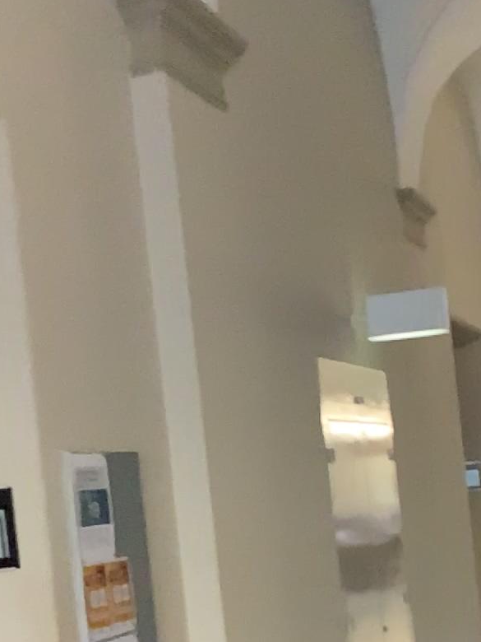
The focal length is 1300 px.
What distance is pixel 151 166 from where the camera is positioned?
13.6 feet

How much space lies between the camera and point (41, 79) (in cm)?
364

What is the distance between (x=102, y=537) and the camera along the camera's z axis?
3502 mm

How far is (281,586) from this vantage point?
4.56 metres

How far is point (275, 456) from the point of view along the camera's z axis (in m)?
4.69

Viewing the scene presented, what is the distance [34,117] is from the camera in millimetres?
3571

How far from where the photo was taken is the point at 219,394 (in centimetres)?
432
